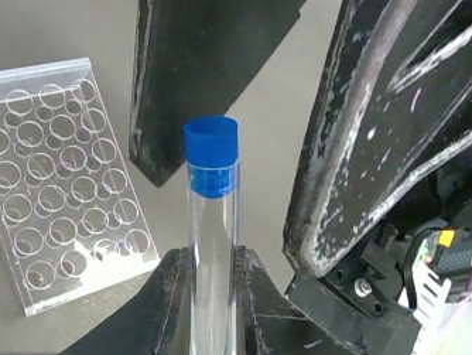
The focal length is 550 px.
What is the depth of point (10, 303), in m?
0.308
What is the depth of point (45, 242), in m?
0.325
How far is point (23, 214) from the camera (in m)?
0.323
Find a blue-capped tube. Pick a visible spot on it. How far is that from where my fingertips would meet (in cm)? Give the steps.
Where the fingertips would meet: pixel (212, 264), depth ≈ 14.9 cm
Blue-capped tube: pixel (209, 136), depth ≈ 12.3 cm
Forward = object depth − fingertip depth = 12.3 − 14.9 = -2.6 cm
Right of the fingertips ≈ -0.1 cm
Down from the fingertips ≈ -3.2 cm
Total distance = √(forward² + right² + down²) = √((-2.6)² + (-0.1)² + (-3.2)²) = 4.1 cm
